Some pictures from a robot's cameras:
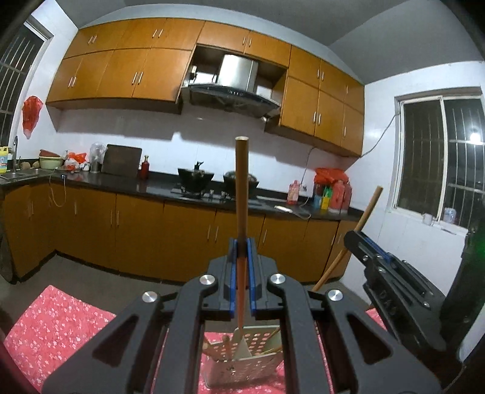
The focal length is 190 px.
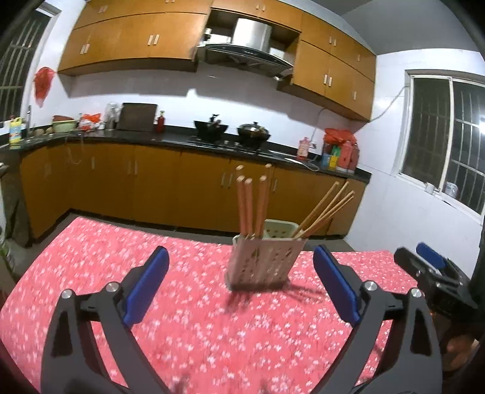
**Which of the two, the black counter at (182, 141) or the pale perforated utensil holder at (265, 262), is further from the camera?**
The farther one is the black counter.

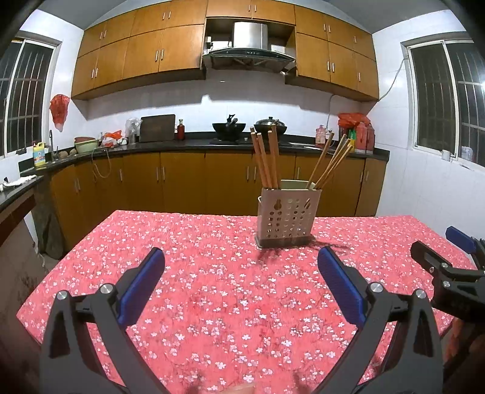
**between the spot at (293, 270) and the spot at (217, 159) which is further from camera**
The spot at (217, 159) is further away.

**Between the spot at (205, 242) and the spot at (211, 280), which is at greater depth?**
It's the spot at (205, 242).

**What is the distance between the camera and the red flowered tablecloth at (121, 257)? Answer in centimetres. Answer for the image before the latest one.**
It's 33 centimeters away.

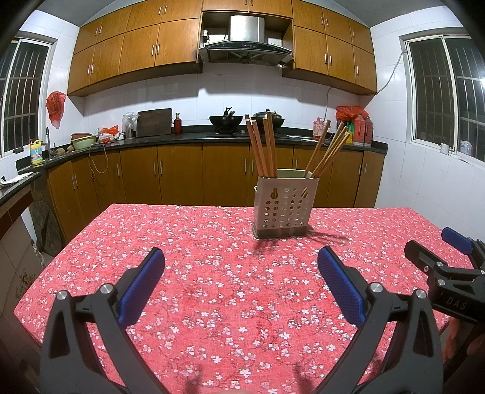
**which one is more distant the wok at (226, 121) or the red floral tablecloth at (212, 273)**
The wok, I'd say.

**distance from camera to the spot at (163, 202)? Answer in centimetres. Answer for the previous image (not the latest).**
It's roughly 150 centimeters from the lens.

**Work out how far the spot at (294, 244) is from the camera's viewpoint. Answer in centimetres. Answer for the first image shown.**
149 centimeters from the camera.

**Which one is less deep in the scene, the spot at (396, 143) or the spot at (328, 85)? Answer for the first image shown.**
The spot at (396, 143) is nearer.

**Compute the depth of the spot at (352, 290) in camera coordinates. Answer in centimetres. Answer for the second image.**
Depth: 7 centimeters.

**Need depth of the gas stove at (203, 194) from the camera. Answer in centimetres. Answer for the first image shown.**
141 centimeters.

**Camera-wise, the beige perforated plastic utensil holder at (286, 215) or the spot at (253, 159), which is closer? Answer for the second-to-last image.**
Should be the beige perforated plastic utensil holder at (286, 215).

